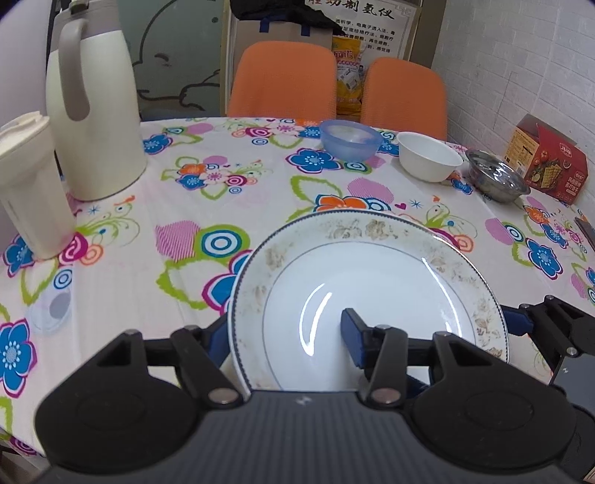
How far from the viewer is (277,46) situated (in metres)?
0.779

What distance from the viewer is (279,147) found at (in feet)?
1.409

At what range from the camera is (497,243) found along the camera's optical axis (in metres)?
0.324

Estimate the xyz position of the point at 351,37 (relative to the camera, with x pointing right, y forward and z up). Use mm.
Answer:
(223, 1103, 1067)

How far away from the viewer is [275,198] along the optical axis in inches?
12.79

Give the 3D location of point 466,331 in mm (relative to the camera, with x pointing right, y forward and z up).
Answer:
(109, 160, -57)

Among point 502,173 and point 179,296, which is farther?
point 502,173

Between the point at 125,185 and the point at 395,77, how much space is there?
981 millimetres

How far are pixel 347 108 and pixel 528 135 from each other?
924 mm

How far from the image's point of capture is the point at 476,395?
5.3cm

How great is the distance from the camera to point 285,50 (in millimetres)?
785

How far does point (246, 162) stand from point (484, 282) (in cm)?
33.7

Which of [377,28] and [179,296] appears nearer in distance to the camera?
[179,296]

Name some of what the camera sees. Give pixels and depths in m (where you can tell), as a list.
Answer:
- plain white bowl [429,156]
- worktop [148,208]: 0.287 m
- translucent blue plastic bowl [350,138]
- tall cream jug [97,123]: 0.227 m
- cream lidded cup [29,185]
- shallow steel bowl [497,175]

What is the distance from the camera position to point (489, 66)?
77.3cm

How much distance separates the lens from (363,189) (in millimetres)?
365

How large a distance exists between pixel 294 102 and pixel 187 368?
0.958 metres

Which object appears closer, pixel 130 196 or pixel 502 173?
pixel 130 196
